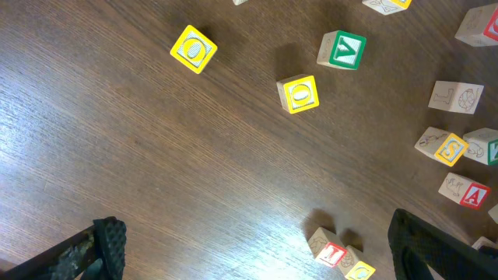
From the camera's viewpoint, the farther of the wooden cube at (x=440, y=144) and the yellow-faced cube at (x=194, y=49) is the wooden cube.
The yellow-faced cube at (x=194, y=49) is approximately 3.1 cm in width.
